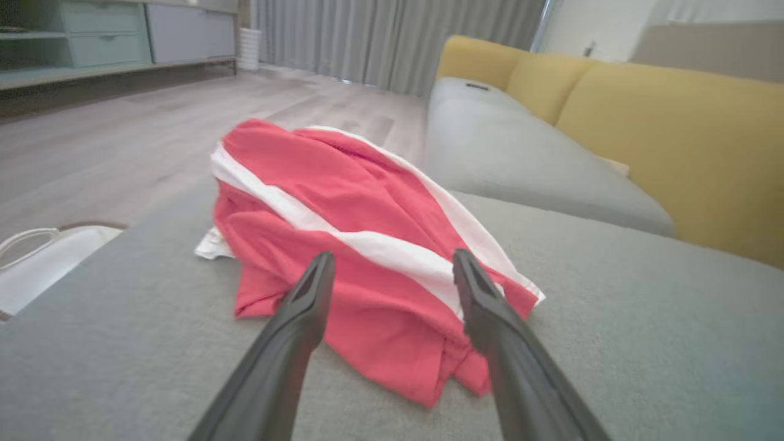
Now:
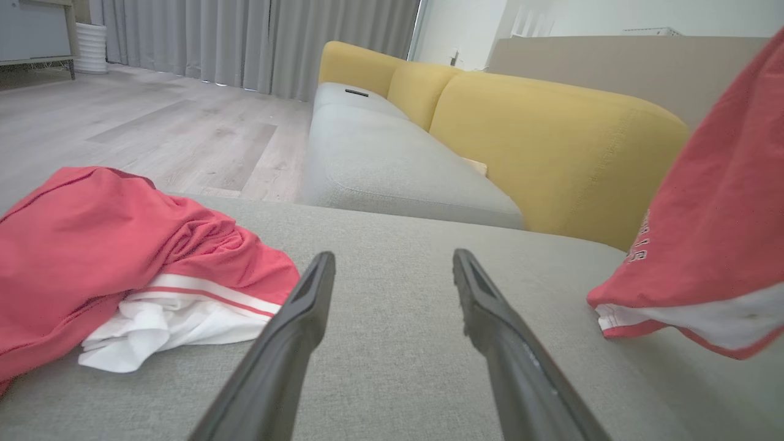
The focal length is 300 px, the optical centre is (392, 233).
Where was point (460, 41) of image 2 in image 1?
[598, 30]
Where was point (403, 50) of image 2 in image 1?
[527, 41]
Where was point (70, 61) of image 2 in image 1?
[233, 60]
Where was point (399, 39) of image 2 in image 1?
[523, 30]
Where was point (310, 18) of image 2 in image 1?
[433, 14]
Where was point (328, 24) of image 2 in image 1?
[450, 21]
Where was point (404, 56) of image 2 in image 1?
[528, 48]
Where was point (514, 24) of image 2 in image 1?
[672, 8]
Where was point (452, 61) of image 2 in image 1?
[587, 52]
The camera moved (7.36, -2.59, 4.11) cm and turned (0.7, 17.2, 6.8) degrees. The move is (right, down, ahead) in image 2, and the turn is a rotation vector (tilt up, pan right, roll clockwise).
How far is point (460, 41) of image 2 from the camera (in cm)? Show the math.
In image 1: (598, 30)
Lens distortion: too large to triangulate
Depth by eye ~ 213.5 cm
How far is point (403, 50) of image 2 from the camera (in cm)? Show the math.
In image 1: (527, 41)
Lens distortion: small
With the camera's turn undone = (527, 41) rotated by (-0.7, -17.2, -6.8) degrees = (408, 51)
Parallax in x = 408 - 403 = 5 px, too small to triangulate
Depth by eye ~ 340.5 cm
